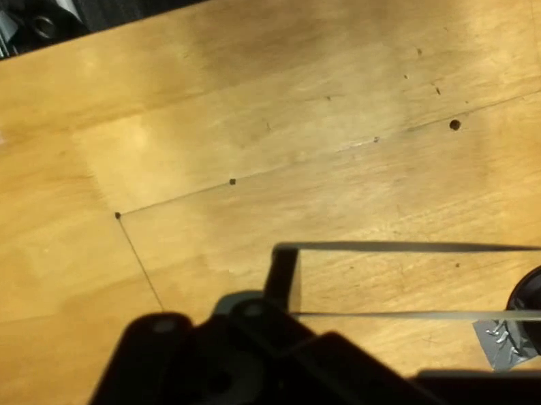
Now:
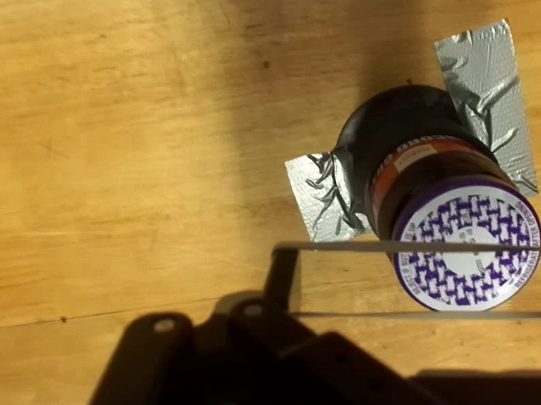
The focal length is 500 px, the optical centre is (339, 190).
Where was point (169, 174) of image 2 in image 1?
[394, 343]
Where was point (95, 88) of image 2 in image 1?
[345, 299]
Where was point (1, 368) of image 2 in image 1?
out of view
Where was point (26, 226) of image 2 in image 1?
hidden
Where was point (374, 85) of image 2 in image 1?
[529, 264]
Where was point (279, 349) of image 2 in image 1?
on the gripper
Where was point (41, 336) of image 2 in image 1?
out of view
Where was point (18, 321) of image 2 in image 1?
out of view
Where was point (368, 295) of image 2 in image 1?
hidden
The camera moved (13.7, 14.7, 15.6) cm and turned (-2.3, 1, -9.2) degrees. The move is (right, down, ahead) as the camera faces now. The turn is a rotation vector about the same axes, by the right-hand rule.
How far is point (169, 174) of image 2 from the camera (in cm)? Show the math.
Same point in image 1: (394, 343)
Lens distortion: small
Corrected for the turn = (394, 343) rotated by (2.3, -1, 9.2) degrees = (361, 327)
Parallax in x = 361 − 169 = 192 px
Pixels from centre = 361 − 339 = 22 px
Depth = (focal length × move right − pixels from centre × move ahead) ÷ parallax = (500 × 13.7 − 22 × 15.6) ÷ 192 = (6850 − 343.2) ÷ 192 = 6506.8 ÷ 192 = 33.9 cm
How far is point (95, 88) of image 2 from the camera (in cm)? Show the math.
Same point in image 1: (345, 299)
Lens distortion: small
Corrected for the turn = (345, 299) rotated by (2.3, -1, 9.2) degrees = (321, 277)
Parallax in x = 321 − 95 = 226 px
Pixels from centre = 321 − 339 = -18 px
Depth = (focal length × move right − pixels from centre × move ahead) ÷ parallax = (500 × 13.7 − (-18) × 15.6) ÷ 226 = (6850 − (-280.8)) ÷ 226 = 7130.8 ÷ 226 = 31.6 cm
